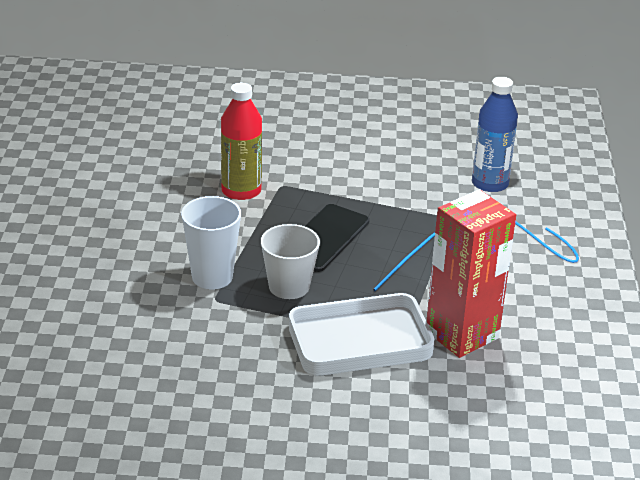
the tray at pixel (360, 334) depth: 187 centimetres
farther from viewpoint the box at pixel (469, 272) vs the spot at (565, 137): The spot at (565, 137)
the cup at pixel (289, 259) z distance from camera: 187 centimetres
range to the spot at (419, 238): 205 centimetres
